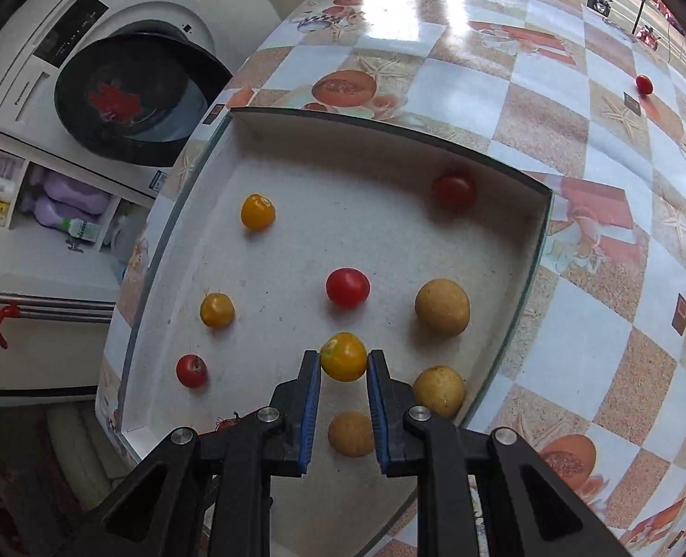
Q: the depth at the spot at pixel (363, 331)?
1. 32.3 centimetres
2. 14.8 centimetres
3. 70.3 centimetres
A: 2.
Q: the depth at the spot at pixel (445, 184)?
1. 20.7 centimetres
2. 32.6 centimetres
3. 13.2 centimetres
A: 3.
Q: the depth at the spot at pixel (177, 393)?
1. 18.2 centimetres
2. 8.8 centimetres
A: 1.
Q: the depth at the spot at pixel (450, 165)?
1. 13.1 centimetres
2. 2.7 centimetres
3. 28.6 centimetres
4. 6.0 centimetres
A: 1.
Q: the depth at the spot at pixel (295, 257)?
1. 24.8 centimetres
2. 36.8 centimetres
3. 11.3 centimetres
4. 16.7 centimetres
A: 4.
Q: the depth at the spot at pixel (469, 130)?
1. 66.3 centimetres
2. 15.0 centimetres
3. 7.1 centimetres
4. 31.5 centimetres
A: 2.
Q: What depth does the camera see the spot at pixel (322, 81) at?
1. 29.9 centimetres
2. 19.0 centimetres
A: 2.
